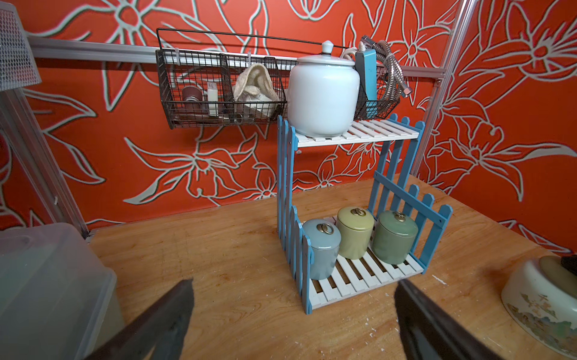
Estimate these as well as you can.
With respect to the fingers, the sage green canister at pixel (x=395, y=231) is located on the right.
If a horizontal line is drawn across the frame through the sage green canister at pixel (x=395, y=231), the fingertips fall below it.
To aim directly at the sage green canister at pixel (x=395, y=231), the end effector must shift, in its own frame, down.
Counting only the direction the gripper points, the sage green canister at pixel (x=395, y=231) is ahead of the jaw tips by 26.4 cm.
